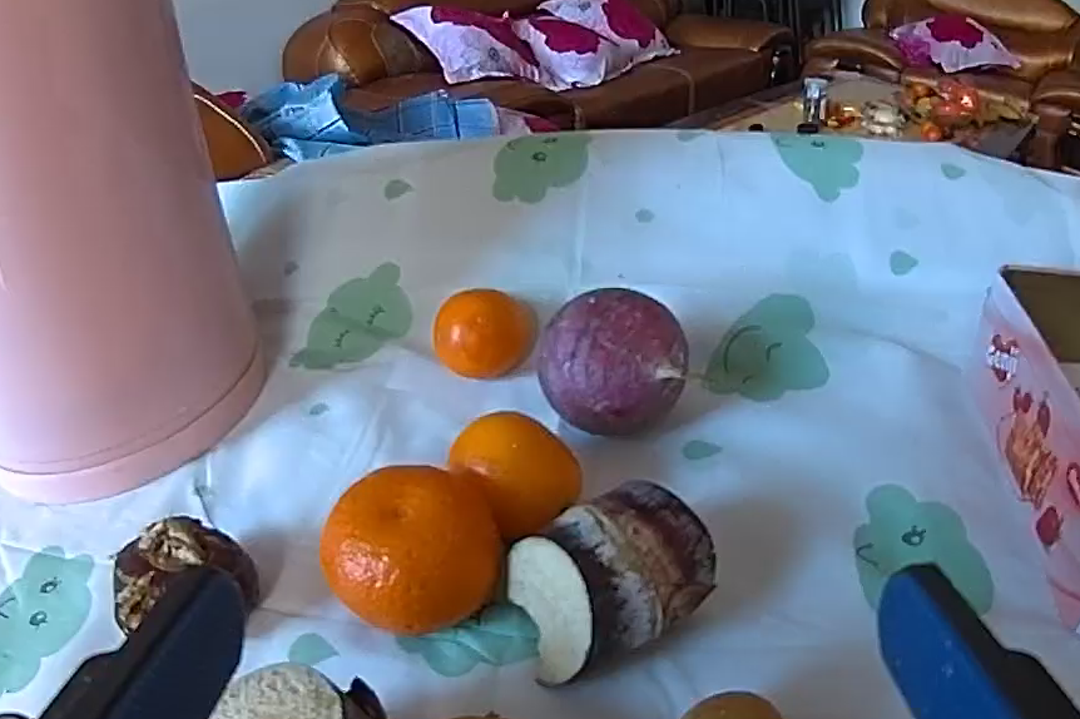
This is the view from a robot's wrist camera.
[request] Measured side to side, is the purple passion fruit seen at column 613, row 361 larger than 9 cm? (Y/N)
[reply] N.
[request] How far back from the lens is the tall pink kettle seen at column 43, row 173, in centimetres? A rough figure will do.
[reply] Somewhere near 20 cm.
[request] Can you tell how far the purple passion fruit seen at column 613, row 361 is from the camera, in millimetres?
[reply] The depth is 245 mm.
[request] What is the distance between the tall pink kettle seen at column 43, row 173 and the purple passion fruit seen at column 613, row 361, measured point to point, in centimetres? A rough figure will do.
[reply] It comes to 20 cm.
